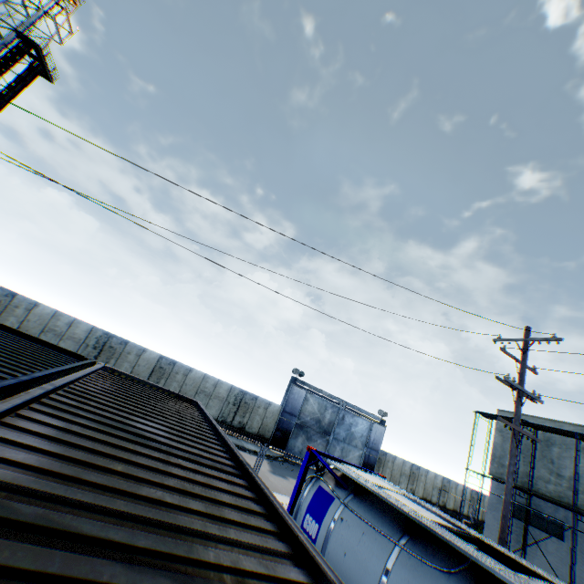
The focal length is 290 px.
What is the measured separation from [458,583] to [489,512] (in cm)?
2427

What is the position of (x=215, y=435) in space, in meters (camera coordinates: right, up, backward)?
(-1.32, -2.48, -5.05)

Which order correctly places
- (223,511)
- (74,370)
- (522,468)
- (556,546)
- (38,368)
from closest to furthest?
(223,511) → (38,368) → (74,370) → (556,546) → (522,468)

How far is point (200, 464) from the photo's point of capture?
3.33 meters

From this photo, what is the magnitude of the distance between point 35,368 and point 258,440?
22751 millimetres

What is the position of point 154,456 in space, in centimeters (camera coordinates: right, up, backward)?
(-137, -164, -292)

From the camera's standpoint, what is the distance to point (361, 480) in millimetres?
6656

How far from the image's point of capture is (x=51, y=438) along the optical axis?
2.37 m

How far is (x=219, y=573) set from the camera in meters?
1.66

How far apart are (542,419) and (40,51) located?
55.8m

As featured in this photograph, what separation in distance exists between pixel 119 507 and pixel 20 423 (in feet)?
4.17

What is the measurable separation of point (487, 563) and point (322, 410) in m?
24.0

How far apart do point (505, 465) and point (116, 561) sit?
2921 centimetres

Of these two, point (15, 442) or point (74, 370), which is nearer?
point (15, 442)

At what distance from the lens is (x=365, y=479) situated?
23.1 feet

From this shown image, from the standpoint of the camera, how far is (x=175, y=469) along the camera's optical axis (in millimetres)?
2814

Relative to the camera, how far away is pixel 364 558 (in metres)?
5.46

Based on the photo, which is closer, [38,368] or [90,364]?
[38,368]

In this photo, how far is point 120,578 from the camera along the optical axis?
1306 millimetres

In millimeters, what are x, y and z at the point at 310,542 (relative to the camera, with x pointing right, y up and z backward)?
(142, -1907, -2223)

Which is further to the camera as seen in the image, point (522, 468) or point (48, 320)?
point (522, 468)

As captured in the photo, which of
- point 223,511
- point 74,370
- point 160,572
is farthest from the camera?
point 74,370

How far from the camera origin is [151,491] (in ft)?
7.20
